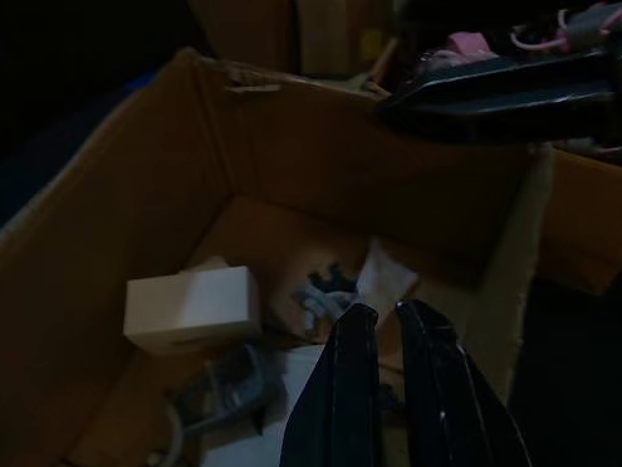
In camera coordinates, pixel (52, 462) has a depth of 38.1cm.
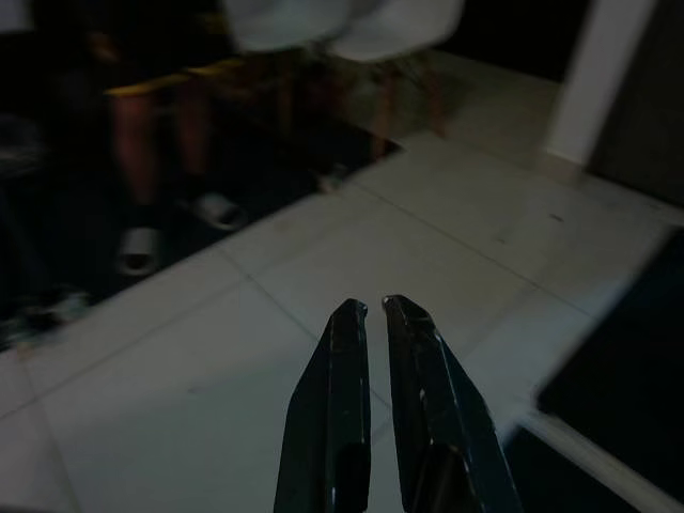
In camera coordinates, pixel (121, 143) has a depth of 105.5cm.
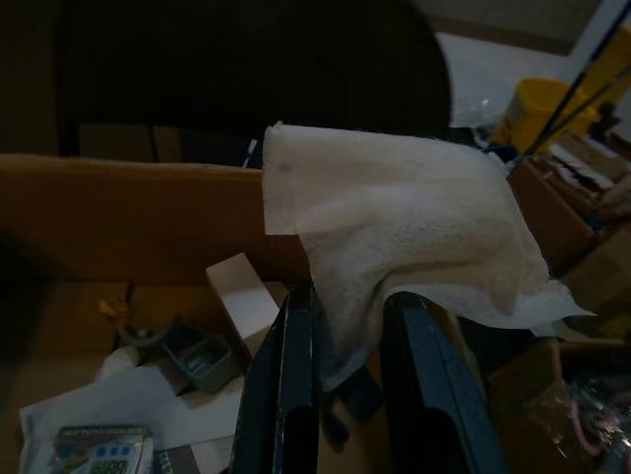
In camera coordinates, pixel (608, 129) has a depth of 95.1cm.
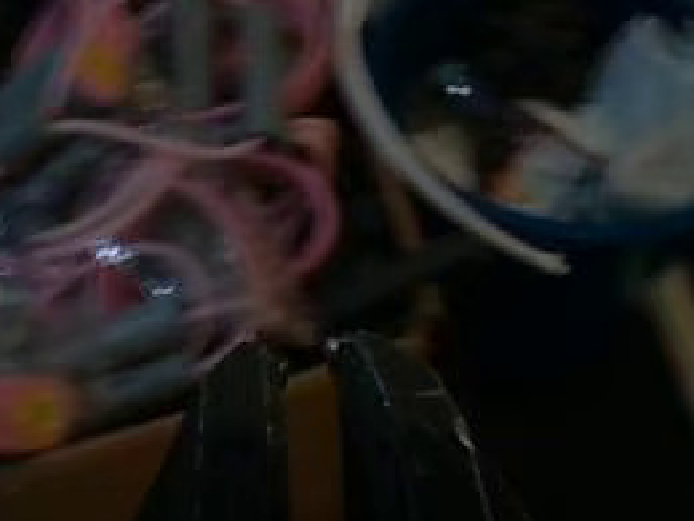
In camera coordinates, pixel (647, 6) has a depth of 86.9cm.
